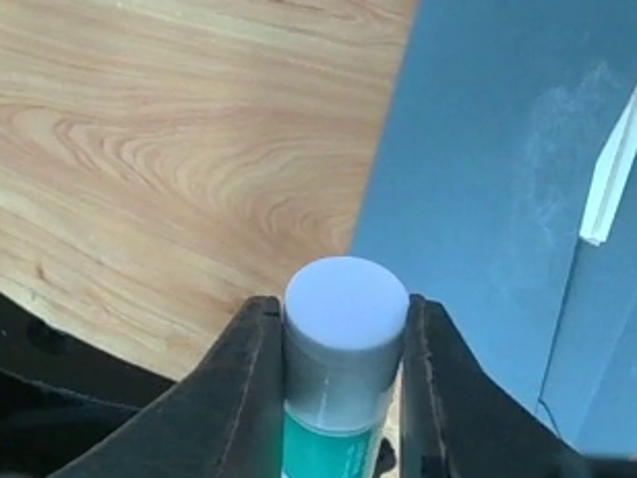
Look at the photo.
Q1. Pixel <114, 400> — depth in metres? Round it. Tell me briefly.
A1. Estimated at 0.17 metres.

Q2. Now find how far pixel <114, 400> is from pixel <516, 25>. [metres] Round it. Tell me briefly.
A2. roughly 0.21 metres

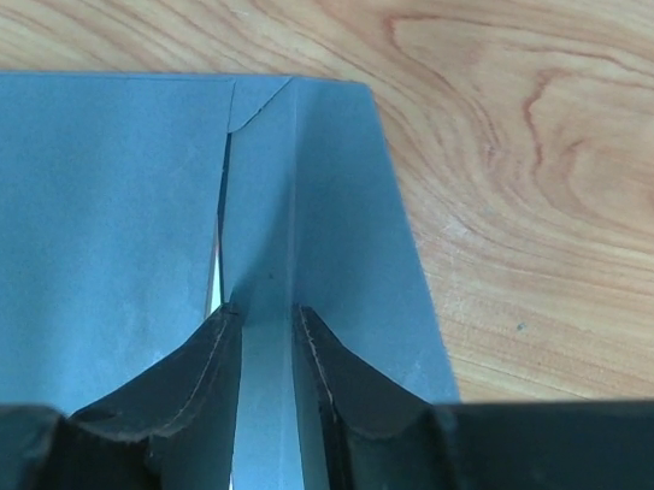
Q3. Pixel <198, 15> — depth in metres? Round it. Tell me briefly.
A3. Estimated at 0.13 metres.

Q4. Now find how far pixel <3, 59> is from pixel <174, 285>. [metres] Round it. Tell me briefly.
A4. roughly 0.08 metres

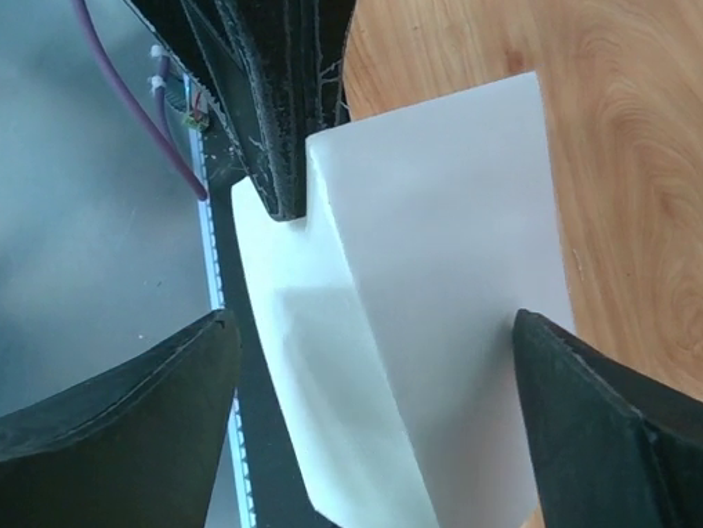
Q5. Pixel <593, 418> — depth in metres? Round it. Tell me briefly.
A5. Estimated at 0.09 metres.

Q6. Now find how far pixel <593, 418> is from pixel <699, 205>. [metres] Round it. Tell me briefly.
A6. roughly 0.27 metres

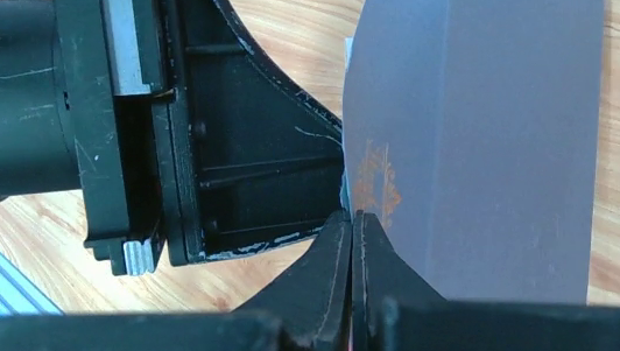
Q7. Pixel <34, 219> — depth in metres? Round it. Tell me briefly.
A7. Estimated at 0.54 metres.

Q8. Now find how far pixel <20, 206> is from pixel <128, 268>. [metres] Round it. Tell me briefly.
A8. roughly 0.50 metres

